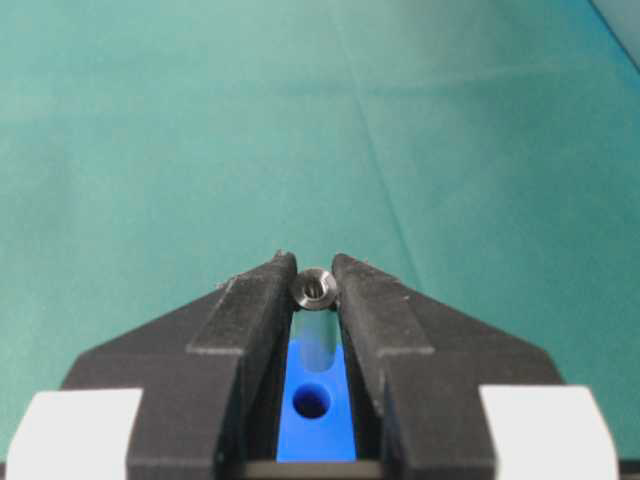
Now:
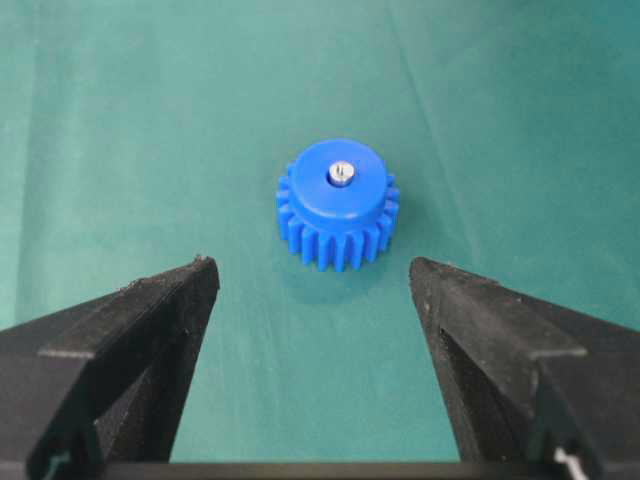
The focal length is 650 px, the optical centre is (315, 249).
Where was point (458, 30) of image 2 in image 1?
[453, 162]
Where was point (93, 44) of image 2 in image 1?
out of view
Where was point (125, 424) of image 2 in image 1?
on the gripper
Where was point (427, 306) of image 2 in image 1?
on the gripper
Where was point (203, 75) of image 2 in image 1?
[131, 221]
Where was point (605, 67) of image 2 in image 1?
[632, 212]
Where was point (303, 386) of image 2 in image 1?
out of view
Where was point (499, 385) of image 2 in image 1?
on the gripper
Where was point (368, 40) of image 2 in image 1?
[343, 175]
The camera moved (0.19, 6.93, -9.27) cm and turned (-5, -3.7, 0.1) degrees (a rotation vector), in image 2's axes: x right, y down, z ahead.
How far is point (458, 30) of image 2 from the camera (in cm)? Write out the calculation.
Same point in image 1: (453, 162)
Lens distortion: small
Corrected for the turn = (453, 162) rotated by (5, 3.7, -0.1) degrees = (500, 101)
Shift in y = 101 − 30 = 71 px
Pixels from centre = 101 − 249 = -148 px
Depth = (focal length × move down − pixels from centre × move ahead) / shift = (650 × 6.93 − (-148) × (-9.27)) / 71 = (4504.5 − 1371.96) / 71 = 3132.54 / 71 = 44.1 cm
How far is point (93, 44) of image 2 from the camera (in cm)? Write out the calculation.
Same point in image 1: out of view, so can't triangulate
Depth ≈ 42.6 cm
